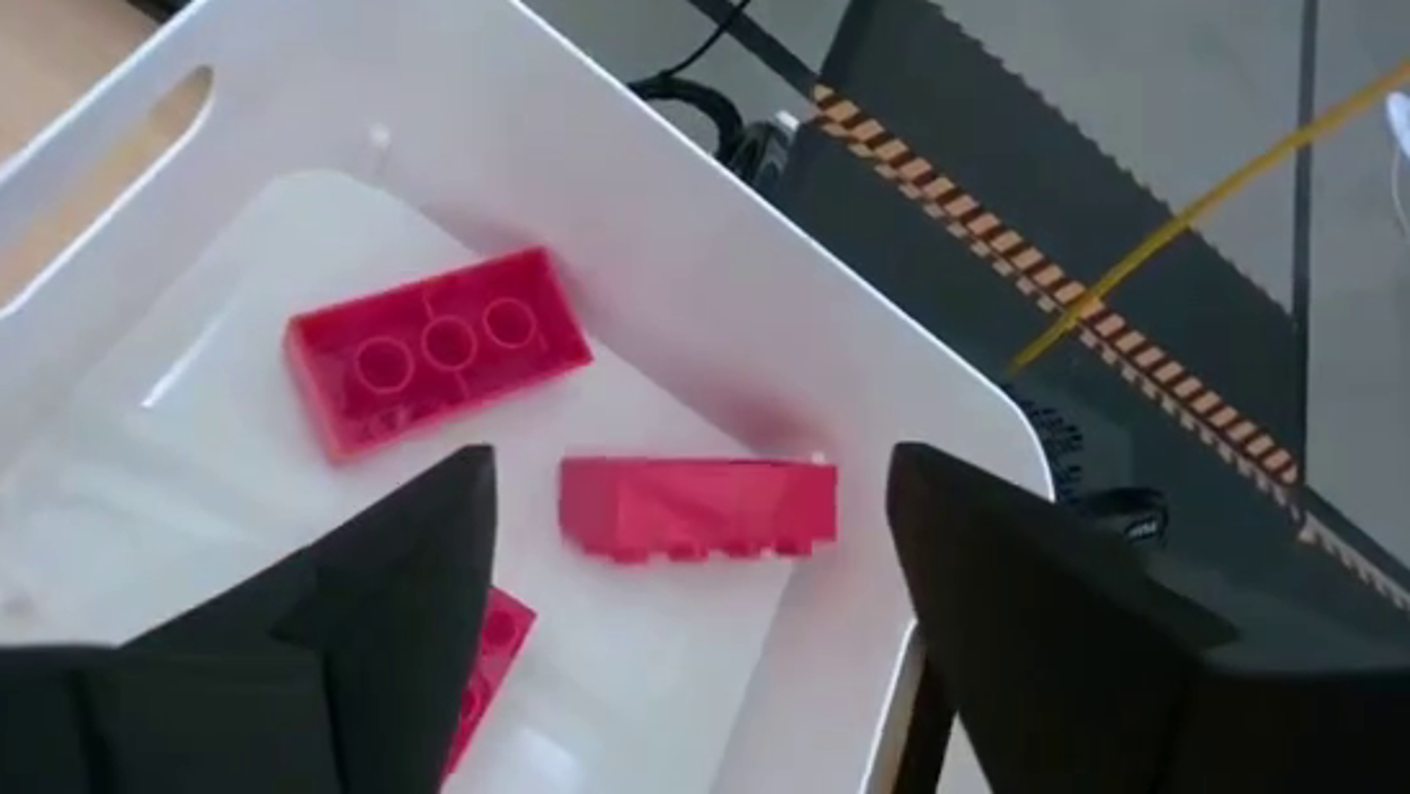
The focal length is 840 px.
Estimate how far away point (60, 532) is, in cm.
16.5
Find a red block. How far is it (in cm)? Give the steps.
Location: (403, 357)
Edges: (302, 394), (559, 293)
Size in pixels = √((559 − 302)² + (394 − 293)²) = 276 px
Actual size ≈ 6.2 cm
Depth = focal length × actual size ÷ size in pixels = 840 × 6.2 ÷ 276 = 18.9 cm
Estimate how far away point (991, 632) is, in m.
0.082
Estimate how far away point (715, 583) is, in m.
0.220
